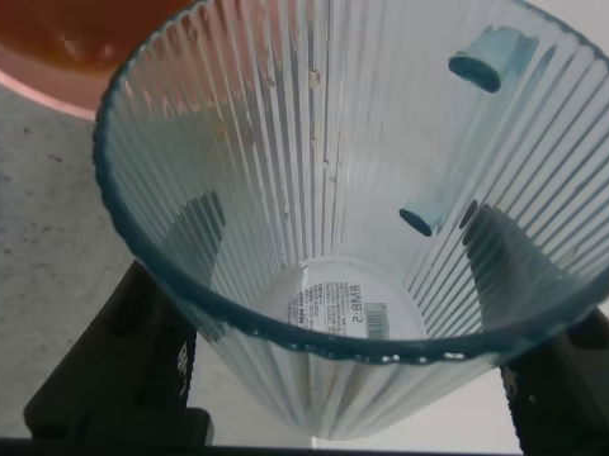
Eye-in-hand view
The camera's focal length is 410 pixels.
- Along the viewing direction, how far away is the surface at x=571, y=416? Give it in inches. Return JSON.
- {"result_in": 2.8}
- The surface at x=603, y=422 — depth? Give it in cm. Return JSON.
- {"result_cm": 6.5}
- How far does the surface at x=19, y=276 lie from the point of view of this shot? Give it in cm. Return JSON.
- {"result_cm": 21.7}
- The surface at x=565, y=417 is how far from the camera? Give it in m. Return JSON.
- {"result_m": 0.073}
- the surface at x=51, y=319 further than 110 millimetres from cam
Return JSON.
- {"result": true}
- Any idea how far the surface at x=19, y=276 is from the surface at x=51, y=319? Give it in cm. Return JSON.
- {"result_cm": 3.6}
